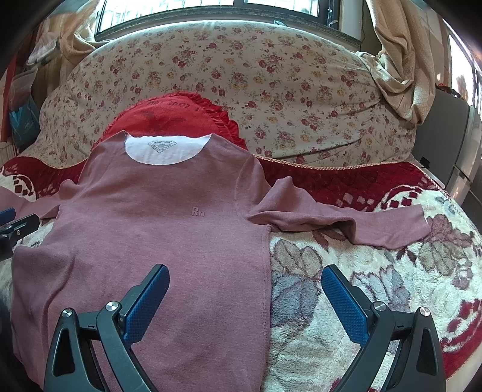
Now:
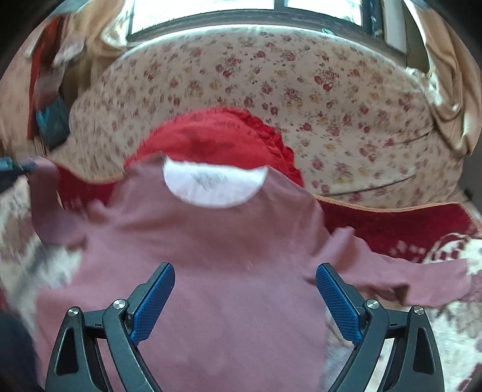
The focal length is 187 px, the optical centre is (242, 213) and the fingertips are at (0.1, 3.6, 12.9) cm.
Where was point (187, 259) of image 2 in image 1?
[144, 210]
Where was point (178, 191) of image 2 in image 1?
[136, 156]
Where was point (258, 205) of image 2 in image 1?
[203, 162]
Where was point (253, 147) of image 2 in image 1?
[200, 120]
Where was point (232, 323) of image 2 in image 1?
[180, 253]
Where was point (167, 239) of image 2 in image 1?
[128, 197]
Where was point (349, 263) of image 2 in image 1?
[291, 206]
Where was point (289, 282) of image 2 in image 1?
[233, 222]
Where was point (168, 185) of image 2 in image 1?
[128, 154]
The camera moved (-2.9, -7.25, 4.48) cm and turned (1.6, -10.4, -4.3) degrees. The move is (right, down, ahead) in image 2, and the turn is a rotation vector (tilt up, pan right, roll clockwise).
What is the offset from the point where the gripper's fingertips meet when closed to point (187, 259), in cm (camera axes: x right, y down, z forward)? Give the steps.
Match in image 1: (144, 210)
Lens distortion: too large to triangulate
Estimated depth ≈ 25.2 cm
Right of the camera ≈ -7.8 cm
Down from the camera ≈ 6.5 cm
Offset = (right, down, depth) - fingertips = (-7.8, 6.5, 25.2) - (0.1, 3.6, 12.9) = (-7.9, 2.9, 12.3) cm
Would the fingertips close on that exact spot? no
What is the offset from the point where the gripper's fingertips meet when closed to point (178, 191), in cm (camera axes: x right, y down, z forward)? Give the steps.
Match in image 1: (136, 156)
Lens distortion: too large to triangulate
Estimated depth ≈ 28.7 cm
Right of the camera ≈ -10.4 cm
Down from the camera ≈ -3.6 cm
Offset = (right, down, depth) - fingertips = (-10.4, -3.6, 28.7) - (0.1, 3.6, 12.9) = (-10.5, -7.2, 15.8) cm
Would the fingertips close on that exact spot? no
